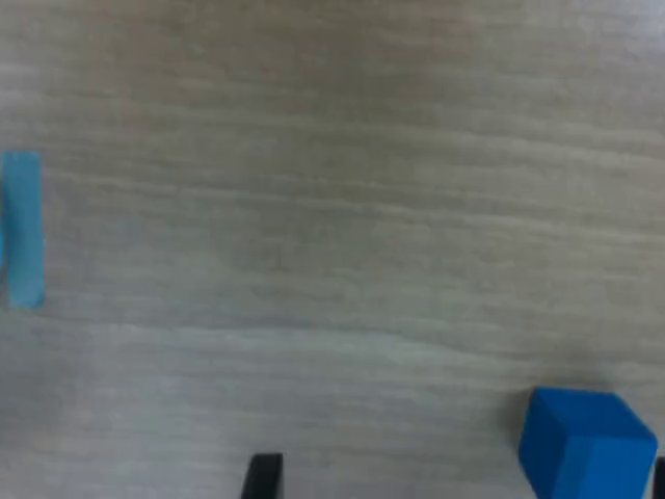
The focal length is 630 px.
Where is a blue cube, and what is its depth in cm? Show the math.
Location: (587, 447)
Edge pixels: (520, 441), (655, 452)
Size in the image = sqrt((655 - 520)^2 + (452 - 441)^2) = 135 px
Physical size ≈ 3.7 cm
Depth = focal length * physical size / size in the image = 630 * 3.7 / 135 = 17.3 cm
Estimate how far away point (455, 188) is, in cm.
16.9
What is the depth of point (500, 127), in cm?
16.4
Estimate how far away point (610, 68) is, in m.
0.160
